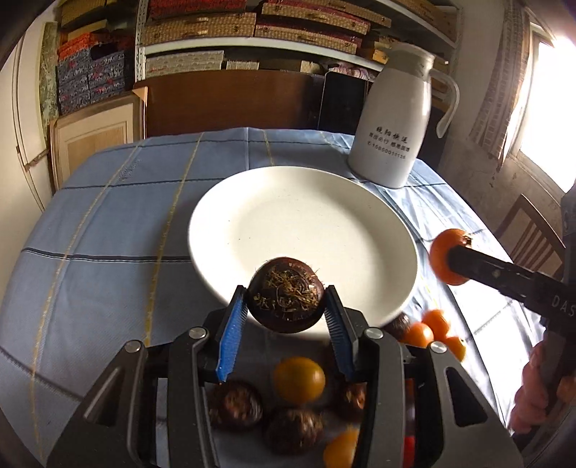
The dark fruit at (284,291) narrower than 9.2 centimeters? -> Yes
Reply with right or left: which side of the blue checked cloth at (104,273) is the tall white thermos jug on in the image? -> Right
Getting the white plate at (313,216) to the blue checked cloth at (104,273) means moving it which way on screen, right or left? -> Left
If the blue checked cloth at (104,273) stays put, which way does the dark fruit at (284,291) go to reach it, right or left? -> Left
